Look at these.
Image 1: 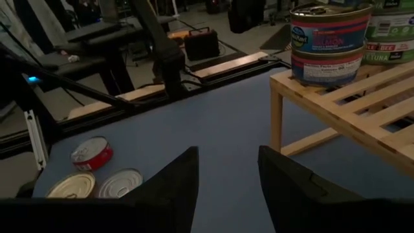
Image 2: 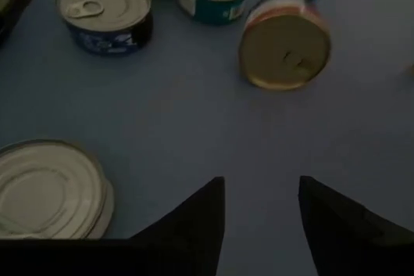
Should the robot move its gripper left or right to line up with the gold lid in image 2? right
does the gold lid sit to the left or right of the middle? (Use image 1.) left
